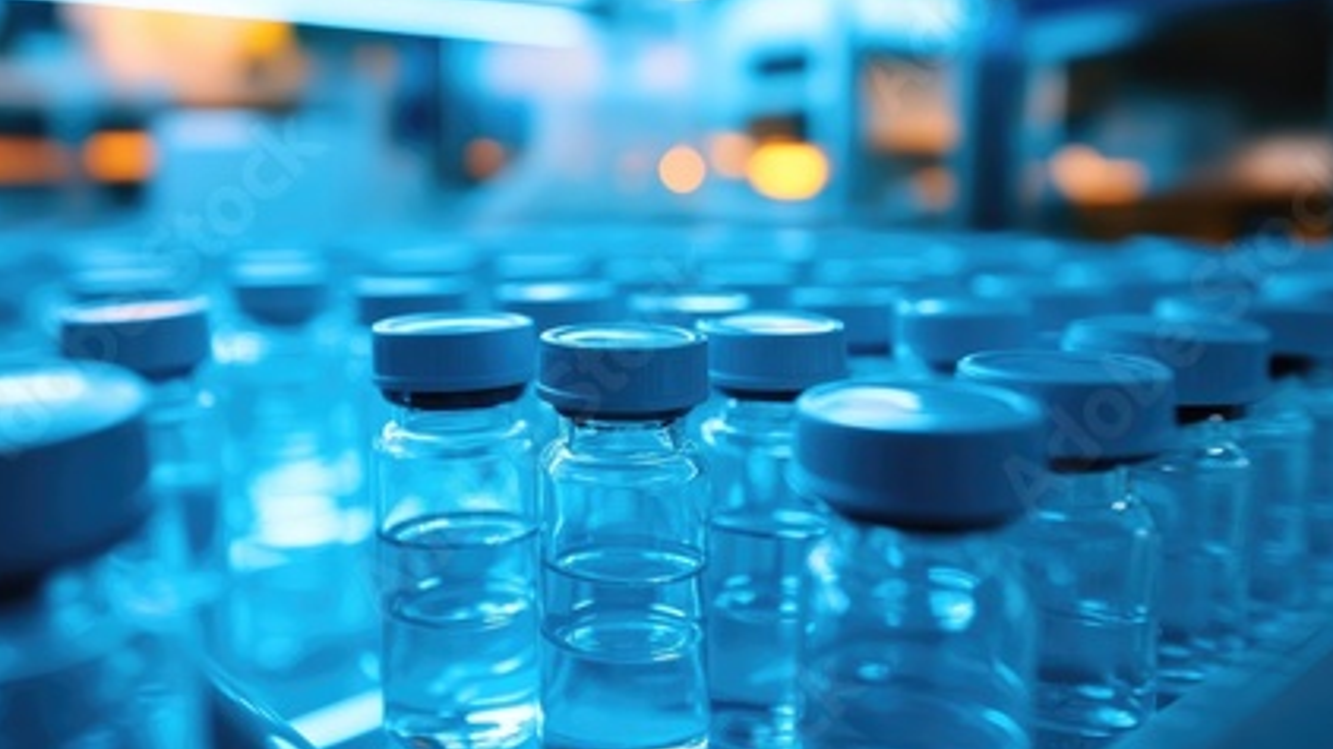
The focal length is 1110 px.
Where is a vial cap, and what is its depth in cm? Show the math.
Location: (917, 453)
Endpoints: (797, 447), (1043, 459)
Span in the image = √((1043 − 797)² + (459 − 447)²) = 246 px
Real span ≈ 1.5 cm
Depth = focal length × real span / span in the image = 1110 × 1.5 / 246 = 6.8 cm
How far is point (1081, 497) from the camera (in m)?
0.10
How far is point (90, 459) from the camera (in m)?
0.06
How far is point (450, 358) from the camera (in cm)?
9.4
